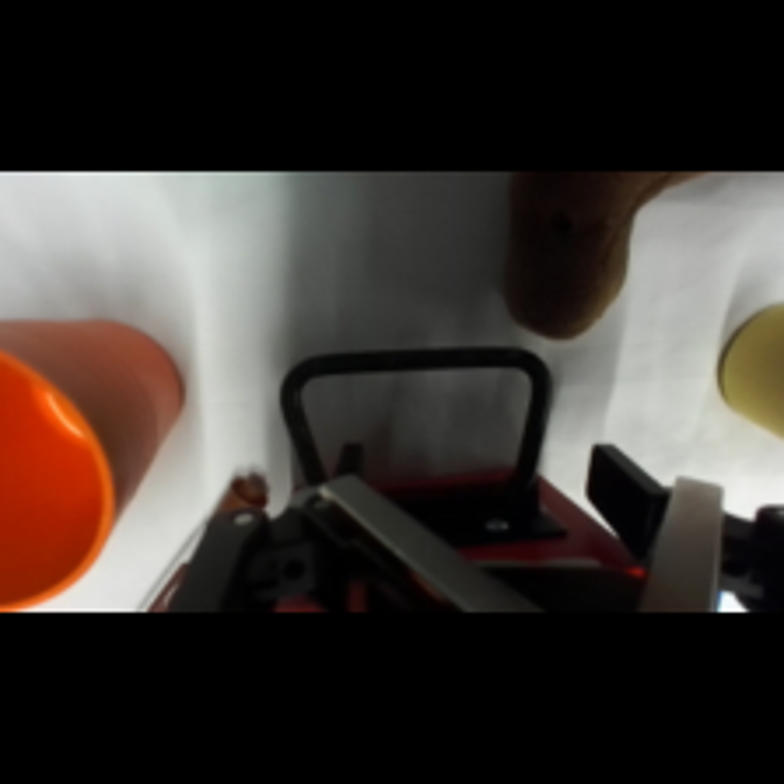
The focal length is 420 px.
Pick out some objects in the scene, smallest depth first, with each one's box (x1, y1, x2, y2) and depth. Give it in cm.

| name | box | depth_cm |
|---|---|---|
| orange cup | [0, 322, 182, 612] | 10.7 |
| brown plush toy | [508, 172, 704, 340] | 14.4 |
| yellow cup | [721, 304, 784, 438] | 18.9 |

